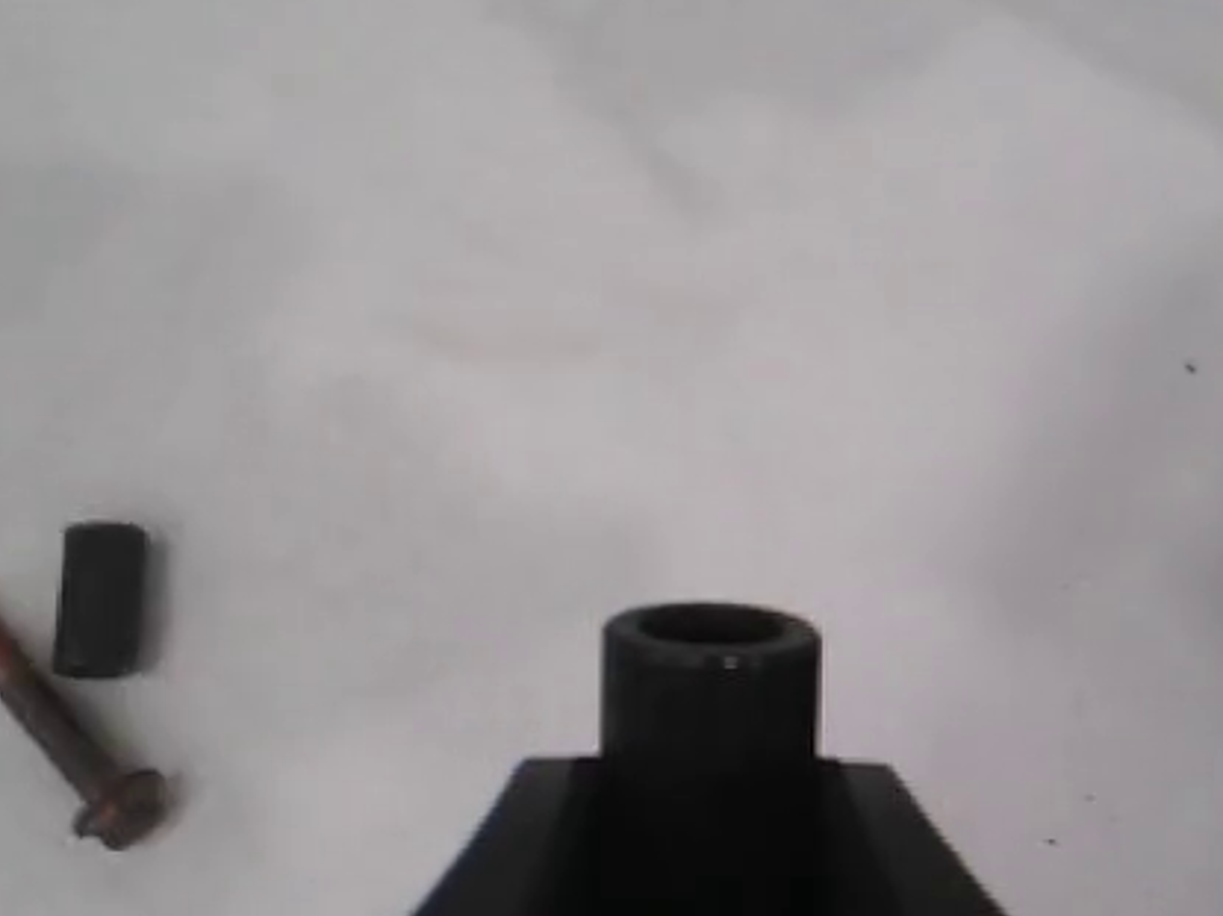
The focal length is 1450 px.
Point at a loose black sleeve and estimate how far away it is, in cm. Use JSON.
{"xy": [101, 602], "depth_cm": 32.1}
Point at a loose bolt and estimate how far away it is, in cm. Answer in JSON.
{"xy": [39, 714], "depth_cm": 31.6}
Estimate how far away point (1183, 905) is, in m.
0.339
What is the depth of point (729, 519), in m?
0.354
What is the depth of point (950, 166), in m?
0.387
